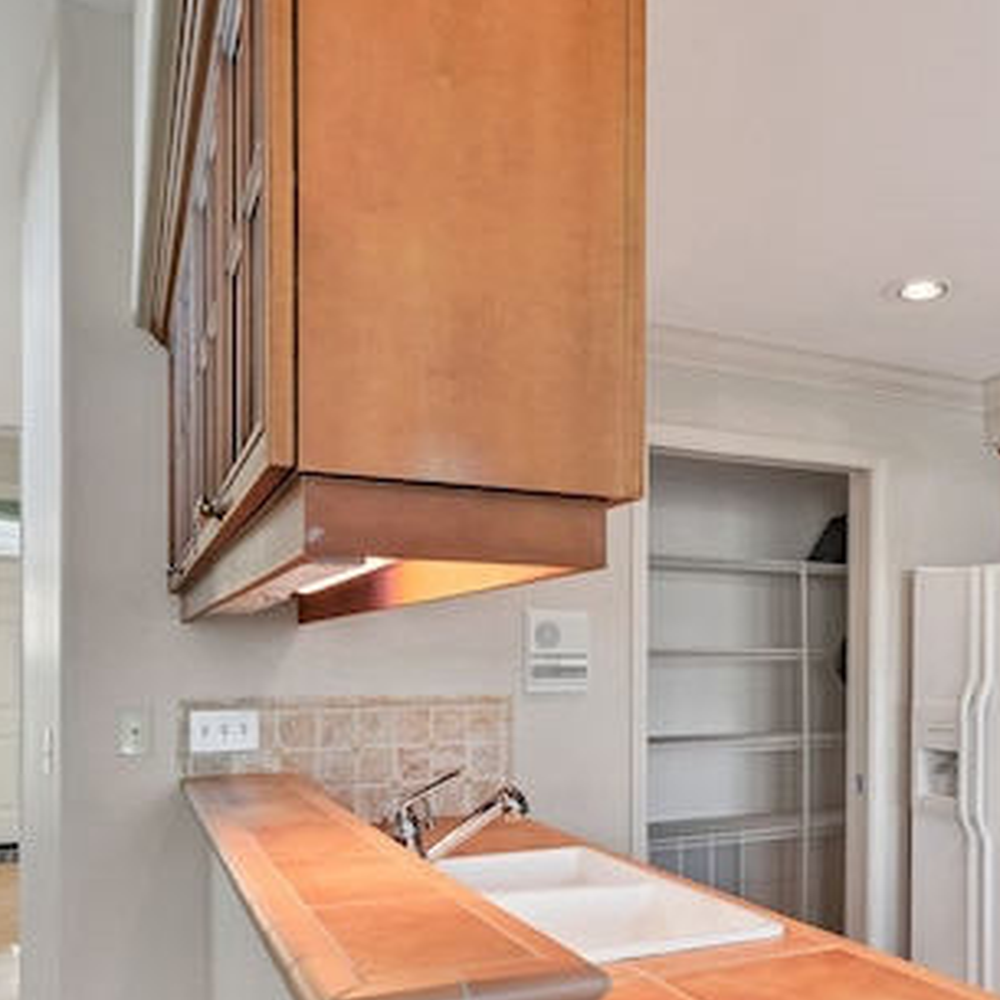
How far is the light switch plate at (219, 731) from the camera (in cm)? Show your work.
Edge pixels: (187, 731), (260, 731)
Real size ≈ 17.4 cm
Size in the image = 260 - 187 = 73 px
Focal length ≈ 1100 px
Distance from the camera = focal length · real size / size in the image = 1100 · 17.4 / 73 = 262.2 cm
